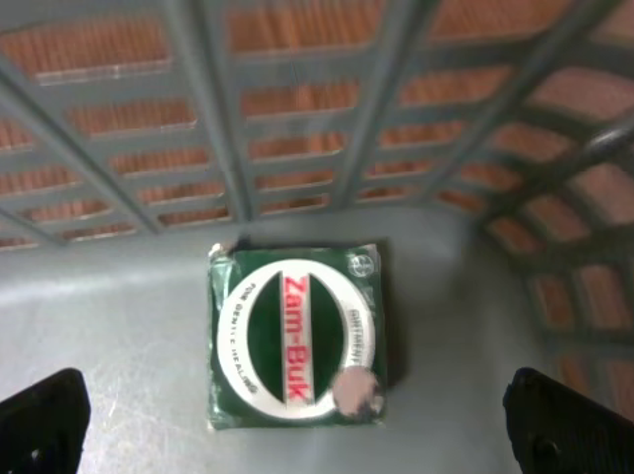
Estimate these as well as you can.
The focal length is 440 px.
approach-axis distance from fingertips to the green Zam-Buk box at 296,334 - 2 inches
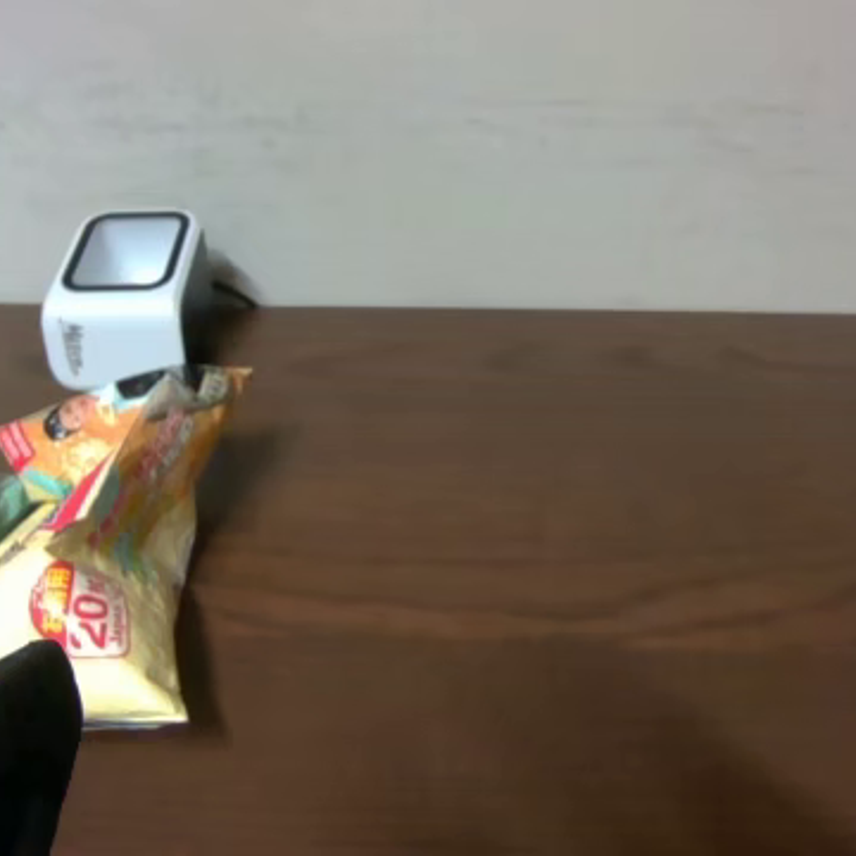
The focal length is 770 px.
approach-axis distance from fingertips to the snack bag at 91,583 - 6 inches
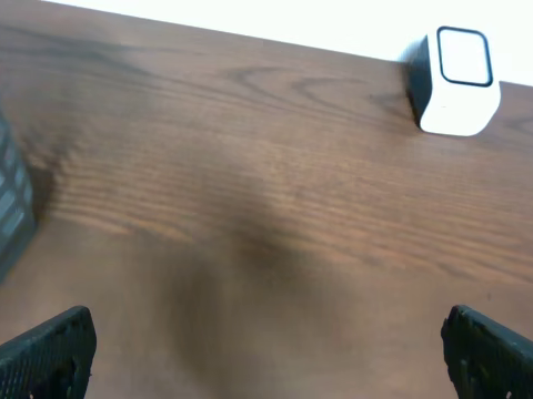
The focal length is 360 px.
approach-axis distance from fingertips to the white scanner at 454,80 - 14 inches
